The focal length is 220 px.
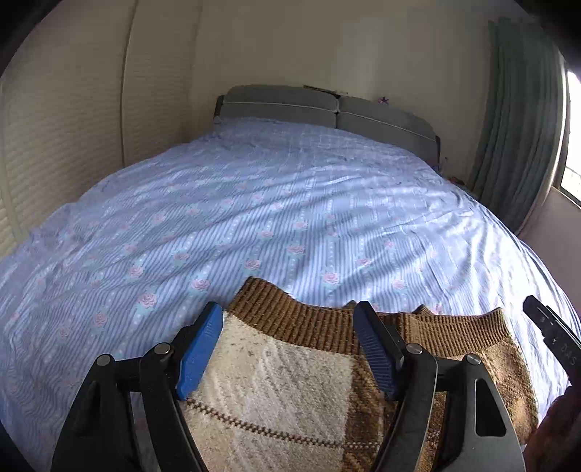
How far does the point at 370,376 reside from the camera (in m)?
0.156

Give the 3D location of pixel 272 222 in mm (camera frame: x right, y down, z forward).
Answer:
(-25, -40, 375)

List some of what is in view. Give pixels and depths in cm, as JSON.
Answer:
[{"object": "small knitted sweater", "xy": [283, 385], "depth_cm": 15.2}, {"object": "bed", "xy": [291, 203], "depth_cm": 44.5}]

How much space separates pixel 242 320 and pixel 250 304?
18 millimetres

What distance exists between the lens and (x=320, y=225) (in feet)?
1.258

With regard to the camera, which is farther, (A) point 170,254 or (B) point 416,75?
(B) point 416,75

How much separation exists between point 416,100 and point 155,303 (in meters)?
2.317

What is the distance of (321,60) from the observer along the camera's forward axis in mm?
1423

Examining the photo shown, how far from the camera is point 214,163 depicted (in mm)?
640

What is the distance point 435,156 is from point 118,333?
210.2cm

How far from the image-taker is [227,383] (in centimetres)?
14.1

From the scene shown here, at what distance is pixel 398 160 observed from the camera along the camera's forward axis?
1.119 metres

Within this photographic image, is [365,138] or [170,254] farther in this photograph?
[365,138]

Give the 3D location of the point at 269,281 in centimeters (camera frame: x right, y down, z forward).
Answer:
(-2.1, 4.1, 26.4)

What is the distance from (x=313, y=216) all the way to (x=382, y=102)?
1864 mm

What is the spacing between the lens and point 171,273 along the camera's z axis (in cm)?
25.4

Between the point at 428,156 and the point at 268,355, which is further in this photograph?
the point at 428,156

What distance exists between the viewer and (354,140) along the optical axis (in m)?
1.243
